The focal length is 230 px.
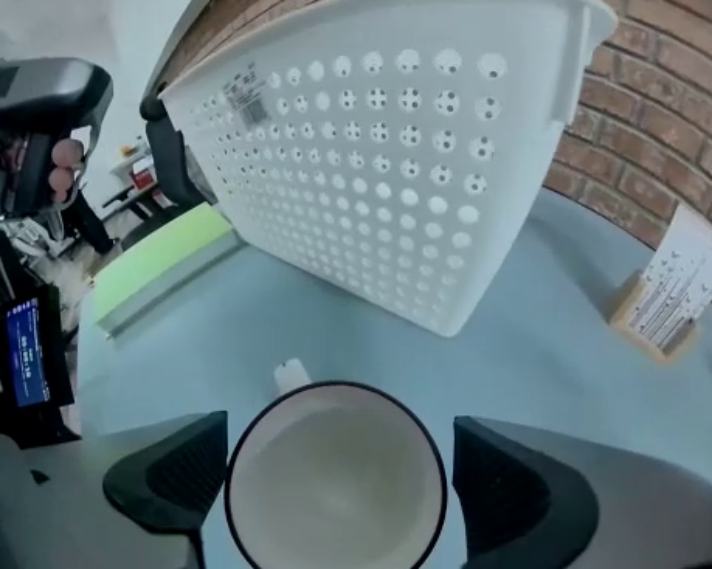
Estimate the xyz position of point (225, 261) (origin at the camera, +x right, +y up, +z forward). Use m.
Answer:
(-0.175, 0.034, 0.289)

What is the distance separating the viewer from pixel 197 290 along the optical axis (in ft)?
0.839

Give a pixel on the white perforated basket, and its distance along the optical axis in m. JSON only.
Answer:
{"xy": [379, 138], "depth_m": 0.104}

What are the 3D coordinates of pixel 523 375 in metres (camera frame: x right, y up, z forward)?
(0.139, -0.072, 0.164)

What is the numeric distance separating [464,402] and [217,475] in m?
0.165

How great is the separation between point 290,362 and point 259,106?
0.189 metres

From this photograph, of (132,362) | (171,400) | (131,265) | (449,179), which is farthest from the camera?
(131,265)

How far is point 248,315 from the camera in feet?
0.736

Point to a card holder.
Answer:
[666, 293]

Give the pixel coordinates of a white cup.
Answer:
(335, 489)

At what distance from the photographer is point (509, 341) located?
0.186m

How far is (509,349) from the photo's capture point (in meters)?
0.181

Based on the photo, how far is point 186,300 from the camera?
0.247m

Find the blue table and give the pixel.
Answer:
[580, 371]

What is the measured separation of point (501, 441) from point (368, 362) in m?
0.126

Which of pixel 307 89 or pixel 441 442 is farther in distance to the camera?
pixel 441 442

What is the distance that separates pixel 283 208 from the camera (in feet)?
0.642

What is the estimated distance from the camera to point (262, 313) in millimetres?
224

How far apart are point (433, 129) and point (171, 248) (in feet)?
1.185

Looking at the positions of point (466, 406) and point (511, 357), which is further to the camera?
point (511, 357)

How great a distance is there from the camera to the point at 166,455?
0.154ft
